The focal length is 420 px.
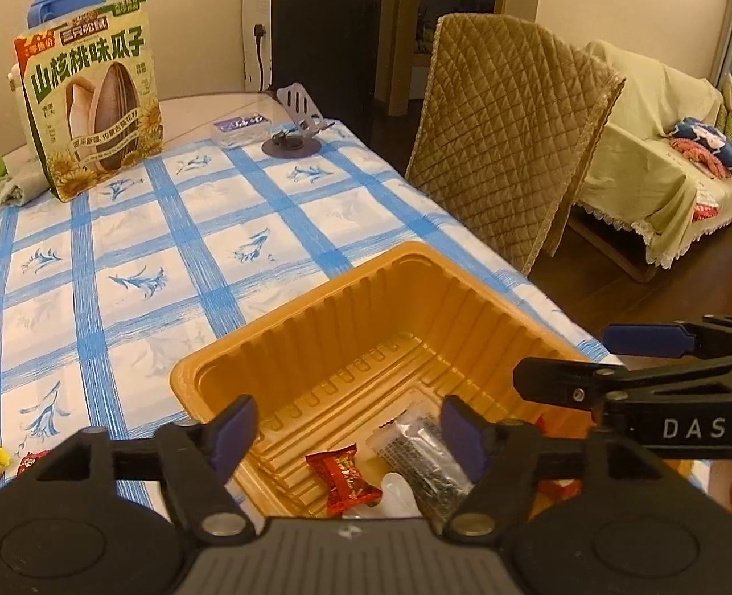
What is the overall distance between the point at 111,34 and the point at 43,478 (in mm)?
561

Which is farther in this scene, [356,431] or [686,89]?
[686,89]

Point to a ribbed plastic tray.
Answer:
(269,349)

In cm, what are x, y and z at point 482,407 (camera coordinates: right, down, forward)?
(8.7, 8.2, 30.0)

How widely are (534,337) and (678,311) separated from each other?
5.969ft

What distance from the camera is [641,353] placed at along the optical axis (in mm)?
204

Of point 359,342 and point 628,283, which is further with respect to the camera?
point 628,283

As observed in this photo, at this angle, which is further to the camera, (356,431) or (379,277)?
(379,277)

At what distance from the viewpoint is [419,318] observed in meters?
0.339

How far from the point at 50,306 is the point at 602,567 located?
44.7 centimetres

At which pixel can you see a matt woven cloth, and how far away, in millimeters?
(93,258), 386 millimeters

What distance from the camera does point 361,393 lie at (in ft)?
0.989

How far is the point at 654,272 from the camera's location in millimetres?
1582

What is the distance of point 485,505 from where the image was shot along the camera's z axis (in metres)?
0.065

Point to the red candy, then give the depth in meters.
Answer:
(340,477), 0.235 meters

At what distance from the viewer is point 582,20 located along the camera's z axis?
153.5 centimetres

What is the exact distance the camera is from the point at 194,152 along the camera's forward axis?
0.566 m

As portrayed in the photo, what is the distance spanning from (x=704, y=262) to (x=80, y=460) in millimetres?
2710

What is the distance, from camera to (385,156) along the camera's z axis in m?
2.261

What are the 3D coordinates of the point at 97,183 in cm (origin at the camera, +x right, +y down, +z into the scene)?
(-37.8, -16.3, 49.9)
